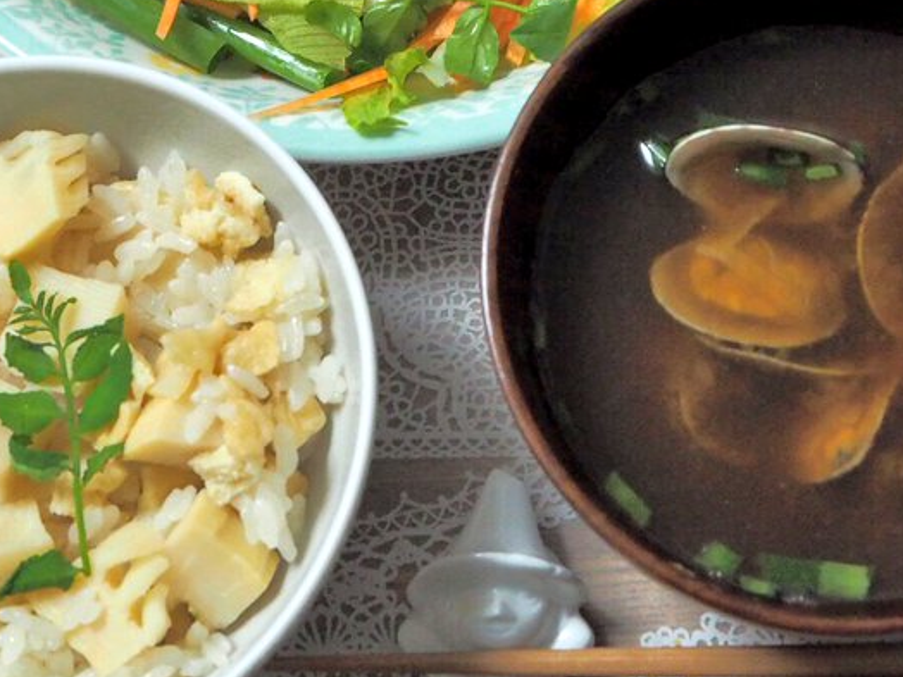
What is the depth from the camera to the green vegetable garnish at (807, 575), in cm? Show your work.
Opposite edges: (741, 571), (873, 585)
Physical size parallel to the image plane ≈ 2.2 cm
Size in the image = sqrt((873 - 741)^2 + (585 - 571)^2) = 133 px
Focal length ≈ 1800 px
Depth = focal length * physical size / size in the image = 1800 * 2.2 / 133 = 29.8 cm
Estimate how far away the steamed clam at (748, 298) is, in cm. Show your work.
Opposite edges: (651, 288), (845, 288)
Physical size parallel to the image plane ≈ 3.5 cm
Size in the image = 845 - 651 = 194 px
Depth = focal length * physical size / size in the image = 1800 * 3.5 / 194 = 32.5 cm
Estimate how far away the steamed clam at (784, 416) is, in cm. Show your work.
Opposite edges: (672, 388), (886, 420)
Physical size parallel to the image plane ≈ 3.8 cm
Size in the image = sqrt((886 - 672)^2 + (420 - 388)^2) = 216 px
Depth = focal length * physical size / size in the image = 1800 * 3.8 / 216 = 31.7 cm
